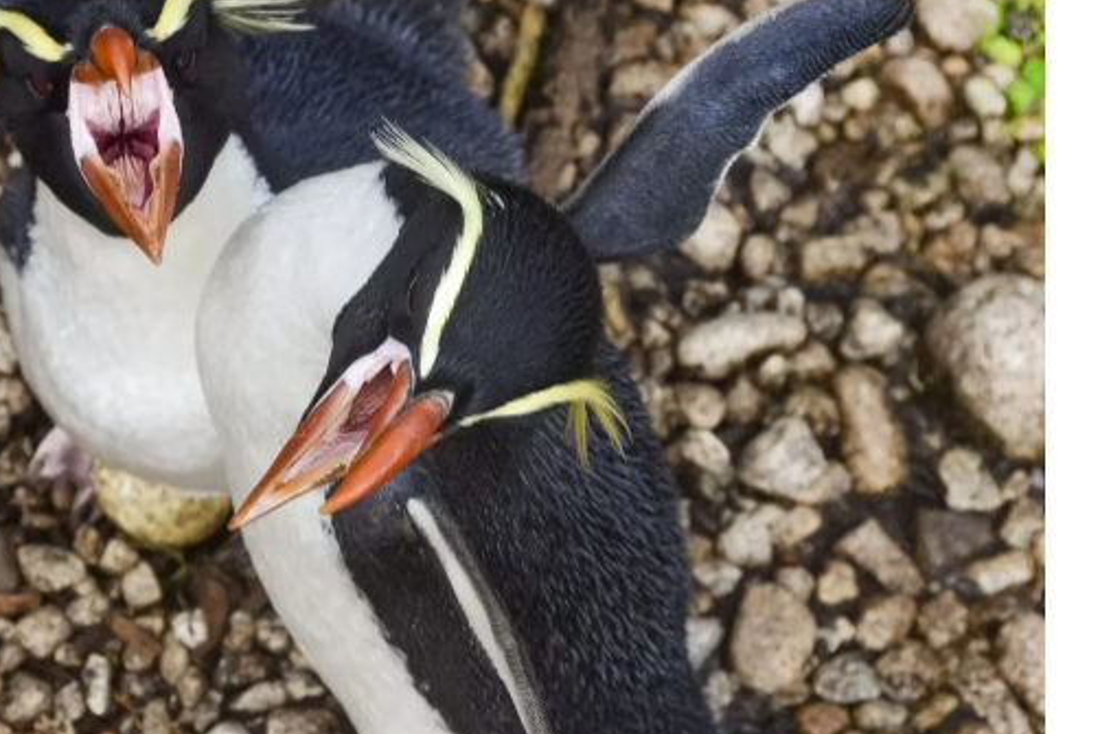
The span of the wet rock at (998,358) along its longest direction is 0.09 m.
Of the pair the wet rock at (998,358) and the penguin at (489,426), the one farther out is the wet rock.
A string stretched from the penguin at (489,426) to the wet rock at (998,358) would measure 0.29 m.
